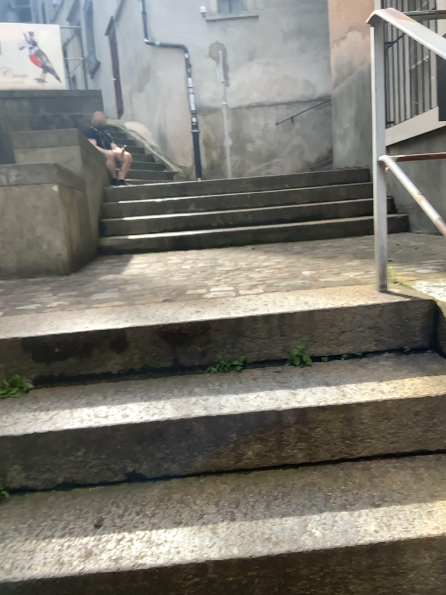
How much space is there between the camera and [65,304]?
6.47 feet

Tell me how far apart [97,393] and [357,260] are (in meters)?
1.57

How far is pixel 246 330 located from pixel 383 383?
1.44 feet

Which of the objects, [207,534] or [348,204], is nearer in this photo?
[207,534]

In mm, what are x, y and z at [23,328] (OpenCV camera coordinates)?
(-635, 117, 1594)

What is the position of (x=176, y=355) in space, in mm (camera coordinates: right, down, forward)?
(-144, 205, 1583)

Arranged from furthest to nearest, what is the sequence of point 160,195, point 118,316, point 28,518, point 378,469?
point 160,195
point 118,316
point 378,469
point 28,518

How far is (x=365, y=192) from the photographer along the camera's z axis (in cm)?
475

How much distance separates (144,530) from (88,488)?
245 mm

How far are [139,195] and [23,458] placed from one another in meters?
3.83

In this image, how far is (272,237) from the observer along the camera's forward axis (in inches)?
170

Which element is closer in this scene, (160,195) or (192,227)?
(192,227)

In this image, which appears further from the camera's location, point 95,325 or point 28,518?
point 95,325

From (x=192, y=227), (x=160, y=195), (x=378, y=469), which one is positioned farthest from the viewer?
(x=160, y=195)

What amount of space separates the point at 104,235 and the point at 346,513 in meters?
3.67

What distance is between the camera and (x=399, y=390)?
4.32ft

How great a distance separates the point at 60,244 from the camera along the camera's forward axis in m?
2.96

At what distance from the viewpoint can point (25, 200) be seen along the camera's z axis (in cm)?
293

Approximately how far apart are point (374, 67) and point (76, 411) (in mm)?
1443

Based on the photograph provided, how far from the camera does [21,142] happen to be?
149 inches

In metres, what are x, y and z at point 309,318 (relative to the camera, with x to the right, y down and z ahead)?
(0.28, 0.09, 1.58)

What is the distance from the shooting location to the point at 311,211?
4.60m

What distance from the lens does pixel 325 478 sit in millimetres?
1250
